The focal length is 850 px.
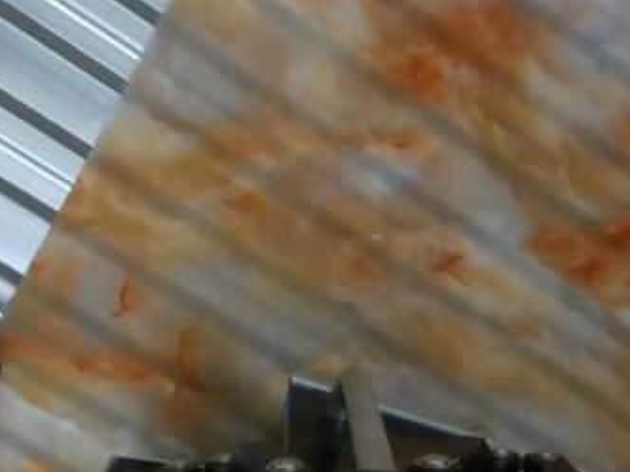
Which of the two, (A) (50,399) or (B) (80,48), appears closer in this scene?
(B) (80,48)

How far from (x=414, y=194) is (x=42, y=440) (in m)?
0.253

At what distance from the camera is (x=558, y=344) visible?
1.632 ft

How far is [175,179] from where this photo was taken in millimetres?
475

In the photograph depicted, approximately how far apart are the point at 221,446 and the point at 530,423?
0.599ft

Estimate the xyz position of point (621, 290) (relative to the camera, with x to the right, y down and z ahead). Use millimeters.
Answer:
(179, 32, 493)

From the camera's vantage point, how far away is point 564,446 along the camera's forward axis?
1.666ft

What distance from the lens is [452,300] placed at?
49.2cm

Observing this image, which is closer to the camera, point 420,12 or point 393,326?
point 420,12

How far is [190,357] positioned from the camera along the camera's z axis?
0.492m

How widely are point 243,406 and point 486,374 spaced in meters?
0.143

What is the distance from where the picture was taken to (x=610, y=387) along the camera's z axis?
50.3 centimetres

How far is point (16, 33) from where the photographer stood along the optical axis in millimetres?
460

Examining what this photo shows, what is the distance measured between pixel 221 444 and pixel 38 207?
0.168 meters

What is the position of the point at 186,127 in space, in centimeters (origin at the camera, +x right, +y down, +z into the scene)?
(-6.9, -5.9, 47.0)

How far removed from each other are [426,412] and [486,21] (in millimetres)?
226

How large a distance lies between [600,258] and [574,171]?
0.177ft

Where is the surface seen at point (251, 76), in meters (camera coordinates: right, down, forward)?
(-0.034, -0.086, 0.467)

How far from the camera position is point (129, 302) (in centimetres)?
48.6

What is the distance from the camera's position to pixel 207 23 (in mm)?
461
